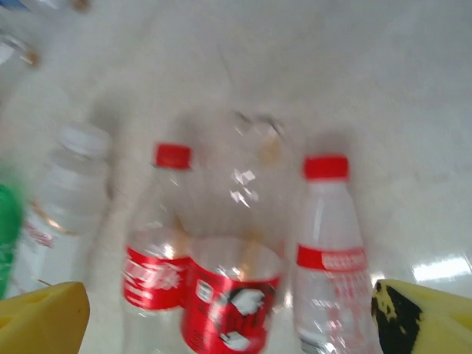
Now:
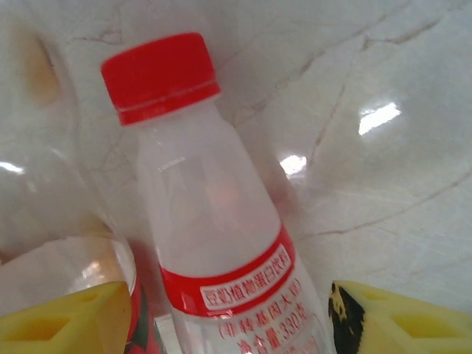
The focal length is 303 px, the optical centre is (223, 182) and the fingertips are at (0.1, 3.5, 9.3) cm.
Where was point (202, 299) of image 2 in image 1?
[322, 261]
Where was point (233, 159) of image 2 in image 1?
[348, 208]
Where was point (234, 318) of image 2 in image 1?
[335, 274]
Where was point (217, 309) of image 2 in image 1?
[327, 266]
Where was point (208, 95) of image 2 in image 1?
[343, 180]
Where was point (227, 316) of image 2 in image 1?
[331, 272]
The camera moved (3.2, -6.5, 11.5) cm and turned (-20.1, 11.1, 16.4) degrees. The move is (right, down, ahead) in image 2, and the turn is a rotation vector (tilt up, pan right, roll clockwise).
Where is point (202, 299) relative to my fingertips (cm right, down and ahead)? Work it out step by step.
Same point in image 1: (322, 261)
Lens distortion: small
Without the rotation = (322, 261) rotated by (20.1, -11.1, -16.4) degrees = (262, 132)
Shift in y = 132 − 299 = -167 px
Pixels from centre = 132 − 182 = -50 px
Depth = (focal length × move down − pixels from centre × move ahead) ÷ shift = (303 × (-6.5) − (-50) × 11.5) ÷ (-167) = (-1969.5 − (-575)) ÷ (-167) = -1394.5 ÷ (-167) = 8.4 cm
Right of the camera = (x − centre x) × depth ÷ focal length = (202 − 223) × 8.4 ÷ 303 = -0.6 cm
Down from the camera = (y − centre y) × depth ÷ focal length = (299 − 182) × 8.4 ÷ 303 = 3.2 cm
From the fingertips = (right, down, depth) − fingertips = (-0.6, 3.2, 8.4) − (0.1, 3.5, 9.3) = (-0.7, -0.3, -0.9) cm
Would the fingertips close on that exact spot? yes
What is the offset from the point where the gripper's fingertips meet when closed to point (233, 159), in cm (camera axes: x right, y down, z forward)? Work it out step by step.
Same point in image 1: (348, 208)
Lens distortion: small
Without the rotation = (348, 208) rotated by (20.1, -11.1, -16.4) degrees = (275, 74)
Shift in y = 74 − 159 = -85 px
Pixels from centre = 74 − 182 = -108 px
Depth = (focal length × move down − pixels from centre × move ahead) ÷ shift = (303 × (-6.5) − (-108) × 11.5) ÷ (-85) = (-1969.5 − (-1242)) ÷ (-85) = -727.5 ÷ (-85) = 8.6 cm
Right of the camera = (x − centre x) × depth ÷ focal length = (233 − 223) × 8.6 ÷ 303 = 0.3 cm
Down from the camera = (y − centre y) × depth ÷ focal length = (159 − 182) × 8.6 ÷ 303 = -0.7 cm
From the fingertips = (right, down, depth) − fingertips = (0.3, -0.7, 8.6) − (0.1, 3.5, 9.3) = (0.2, -4.2, -0.7) cm
Would the fingertips close on that exact spot? no
